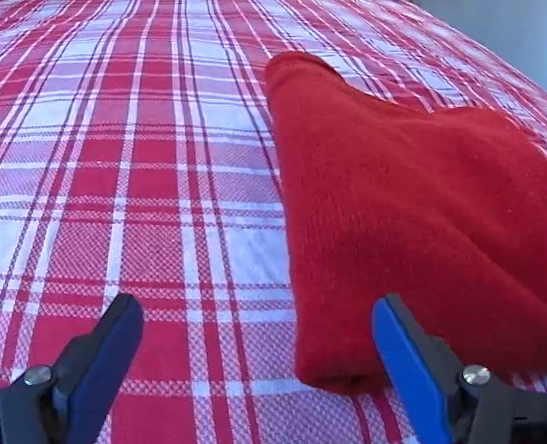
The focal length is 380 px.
Seen from the camera, the point at [544, 42] lies further off than the red garment at [420, 213] by about 1.227 metres.
The bed at [21, 182] lies at roughly 0.221 metres from the camera.
Between the point at [234, 74] and the point at [507, 15], the greater distance from the camera belongs to the point at [507, 15].
The point at [133, 319] has a depth from the camera of 0.103 metres.
The distance of the red garment at [420, 213] from the bed at [21, 182] is about 0.252 metres.
The distance between the lens and the point at [315, 427] is 0.140 metres.
The distance from the camera to the point at [64, 179] is 0.230 metres.
The point at [373, 432] sits 0.140 metres from the camera.
